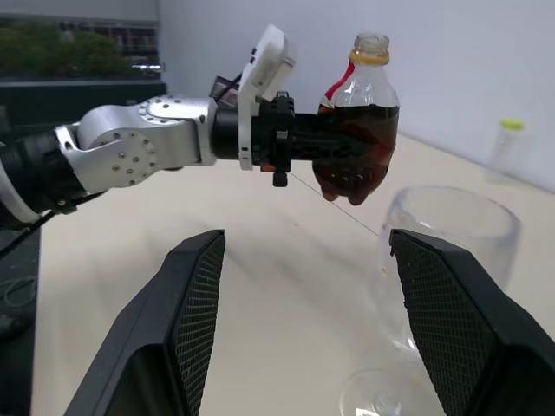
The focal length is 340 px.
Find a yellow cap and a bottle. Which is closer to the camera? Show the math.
Yellow cap: at (515, 125), depth ≈ 57.9 cm
Bottle: at (359, 107), depth ≈ 26.7 cm
Compare the depths: 26.7 < 57.9
Answer: bottle
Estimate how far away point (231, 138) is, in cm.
28.4
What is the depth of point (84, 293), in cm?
32.7
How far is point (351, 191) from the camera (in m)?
0.315
